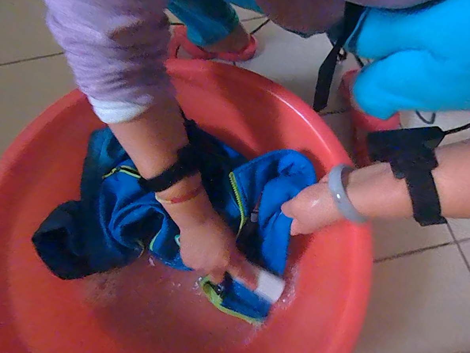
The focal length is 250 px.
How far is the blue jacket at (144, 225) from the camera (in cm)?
39.1
